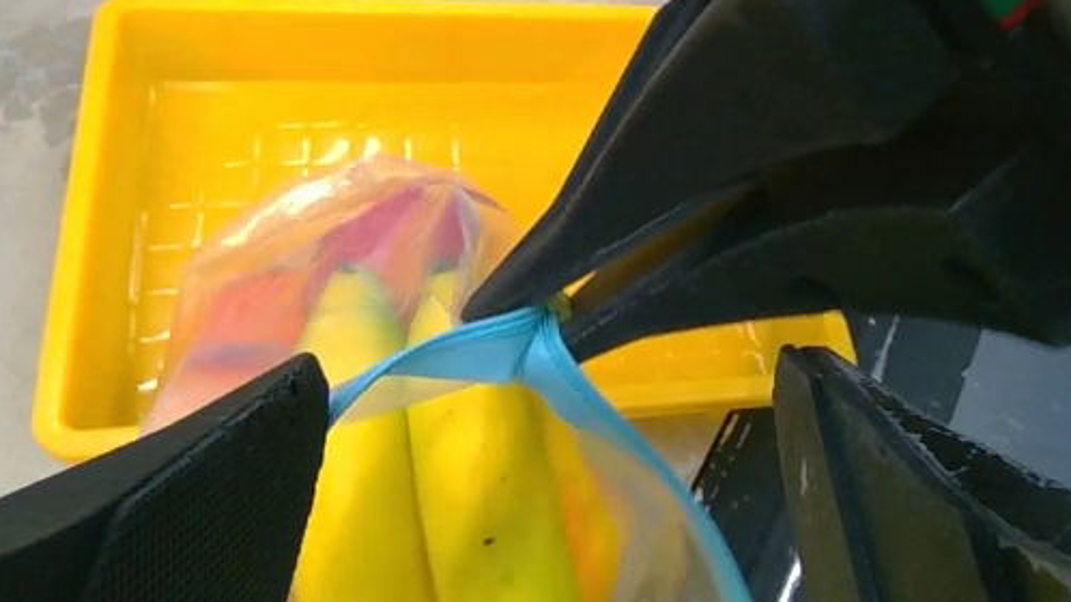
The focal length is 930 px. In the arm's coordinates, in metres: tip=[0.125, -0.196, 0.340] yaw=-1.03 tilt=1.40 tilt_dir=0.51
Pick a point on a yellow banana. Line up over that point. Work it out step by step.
Yellow banana: pixel (502, 566)
Going straight down, the gripper lands at: (510, 493)
Error right in the picture ≈ -0.001 m
Error up in the picture ≈ -0.015 m
Picture right, in the arm's axes = (cos(yaw), sin(yaw)) = (cos(-1.03), sin(-1.03)) = (0.515, -0.857)
Picture up, in the arm's axes = (-sin(yaw), cos(yaw)) = (0.857, 0.515)
Move = error right × picture right + error up × picture up = -0.001 × (0.515, -0.857) + (-0.015) × (0.857, 0.515) = (-0.013, -0.007) m
Target = tip + move = (0.125, -0.196) + (-0.013, -0.007) = (0.112, -0.203) m
Length of the move = √((-0.013)² + (-0.007)²) = 0.015 m
Lined up before the move (within 0.02 m)? 0.015 < 0.02, so yes
